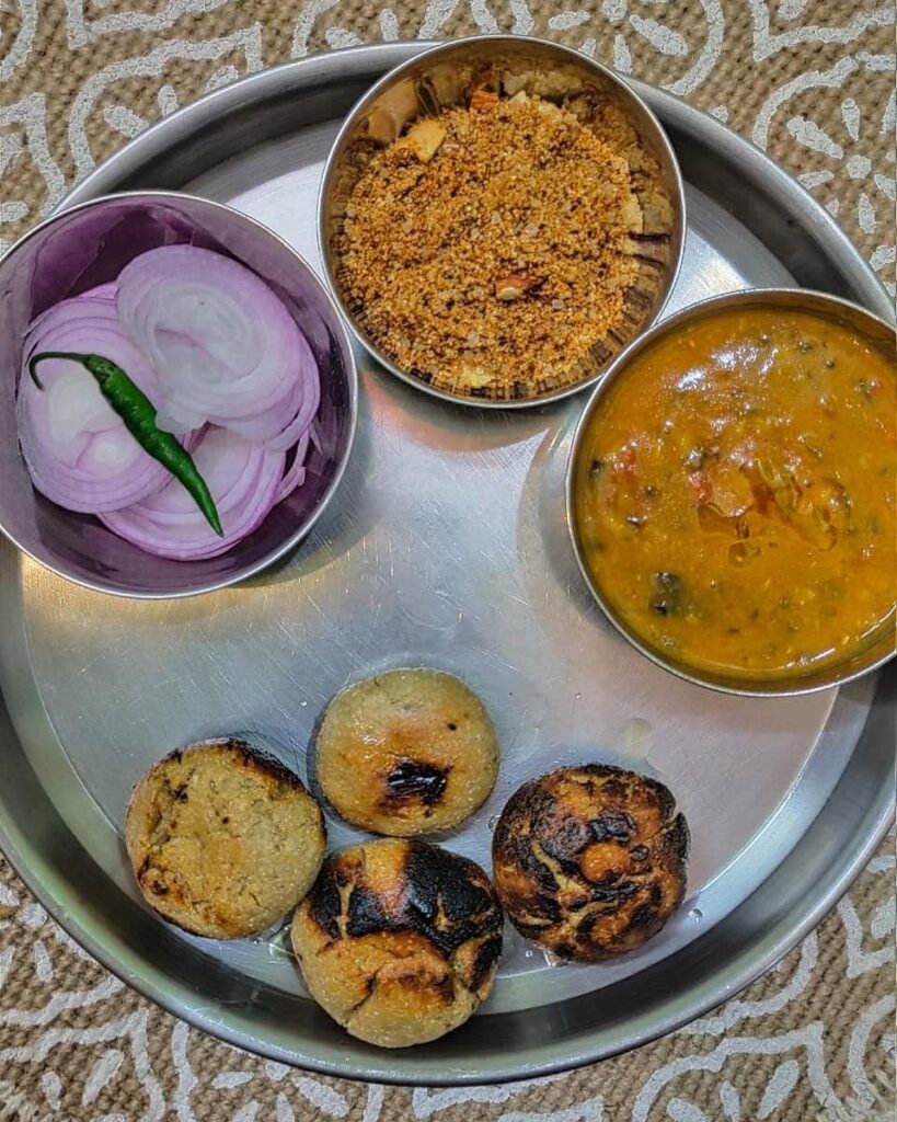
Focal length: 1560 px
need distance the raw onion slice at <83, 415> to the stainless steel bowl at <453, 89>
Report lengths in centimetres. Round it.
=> My estimate is 14 centimeters.
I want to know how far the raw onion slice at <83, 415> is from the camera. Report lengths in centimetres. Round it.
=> Around 45 centimeters.
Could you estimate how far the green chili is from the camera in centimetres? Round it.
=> The depth is 44 centimeters.
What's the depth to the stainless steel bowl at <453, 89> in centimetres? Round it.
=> I'd estimate 46 centimeters.
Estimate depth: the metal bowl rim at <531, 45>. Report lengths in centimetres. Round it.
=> Approximately 45 centimeters.
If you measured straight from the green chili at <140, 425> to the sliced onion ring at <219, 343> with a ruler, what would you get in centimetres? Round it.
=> I get 3 centimeters.
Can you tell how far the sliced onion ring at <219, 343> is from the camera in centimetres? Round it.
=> Its depth is about 45 centimeters.
